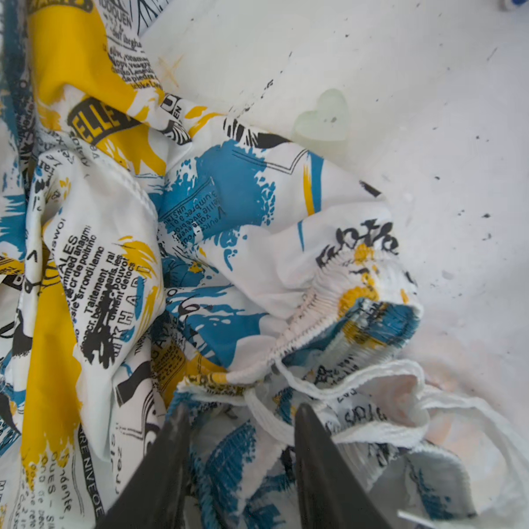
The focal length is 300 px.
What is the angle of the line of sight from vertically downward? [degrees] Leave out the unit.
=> 19
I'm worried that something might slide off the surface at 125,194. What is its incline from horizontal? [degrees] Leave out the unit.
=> 58
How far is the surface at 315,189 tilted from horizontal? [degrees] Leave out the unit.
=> 3
